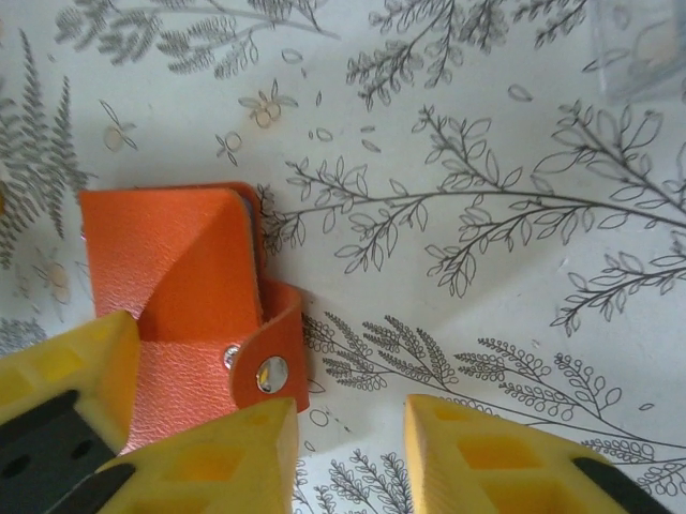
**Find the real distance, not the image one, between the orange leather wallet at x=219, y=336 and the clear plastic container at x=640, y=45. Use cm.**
12.6 cm

